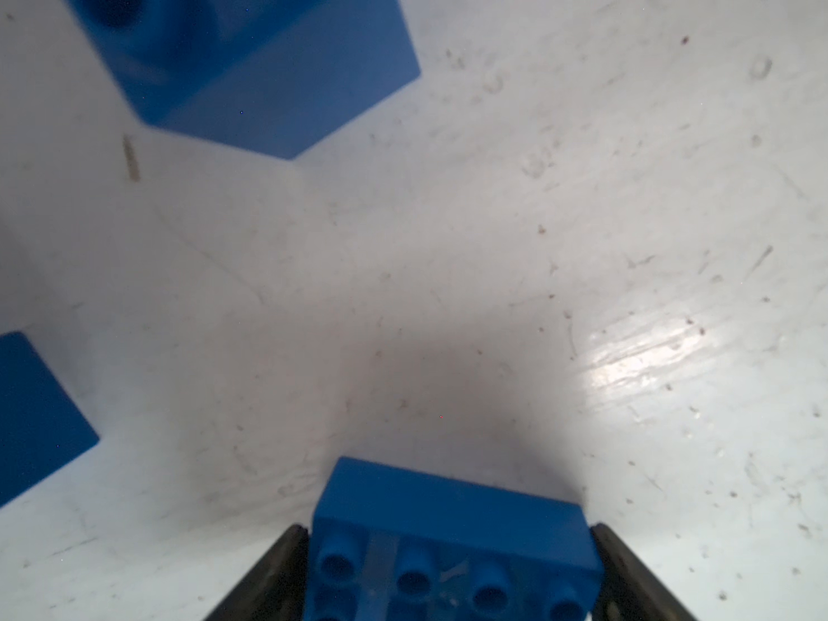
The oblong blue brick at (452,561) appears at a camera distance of 0.081 metres.
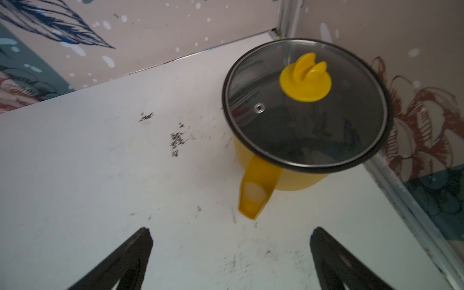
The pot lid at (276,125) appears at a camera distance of 0.157 metres.
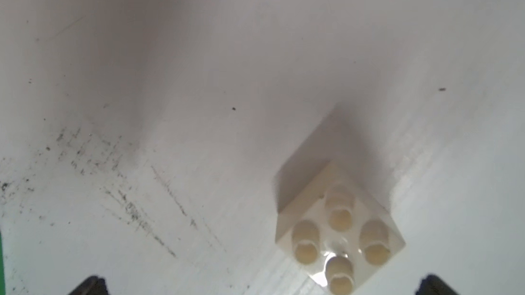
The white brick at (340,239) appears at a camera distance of 0.108 metres.
